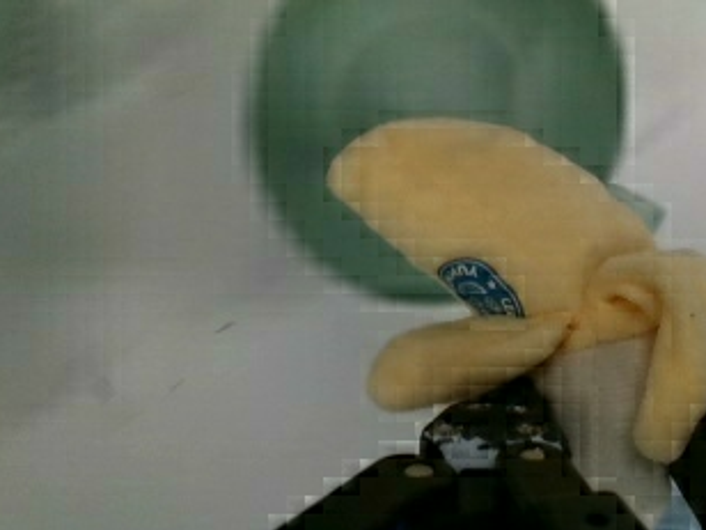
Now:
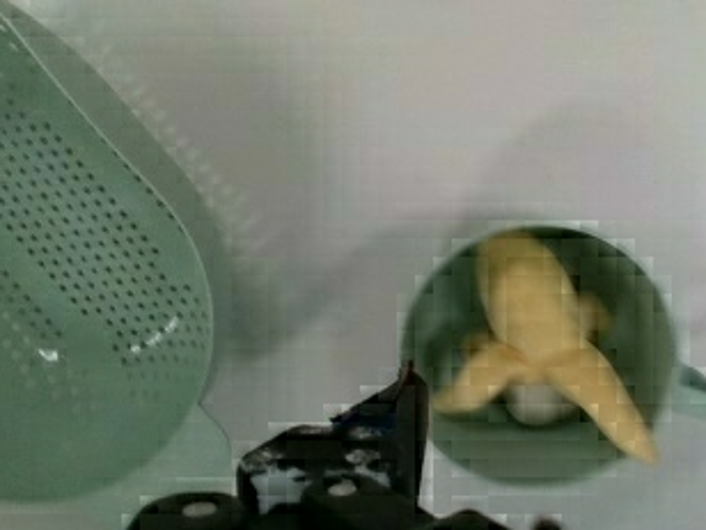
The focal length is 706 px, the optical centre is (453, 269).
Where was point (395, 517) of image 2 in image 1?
on the gripper
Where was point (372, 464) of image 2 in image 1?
on the gripper
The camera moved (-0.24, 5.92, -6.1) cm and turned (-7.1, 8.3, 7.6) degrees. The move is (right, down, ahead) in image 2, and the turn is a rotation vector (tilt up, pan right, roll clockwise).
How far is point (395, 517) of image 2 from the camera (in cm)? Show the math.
Same point in image 1: it moves with the camera, so can't triangulate
Depth by eye ≈ 9.4 cm
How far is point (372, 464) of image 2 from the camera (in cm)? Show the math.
Same point in image 1: it moves with the camera, so can't triangulate
Depth by eye ≈ 11.1 cm
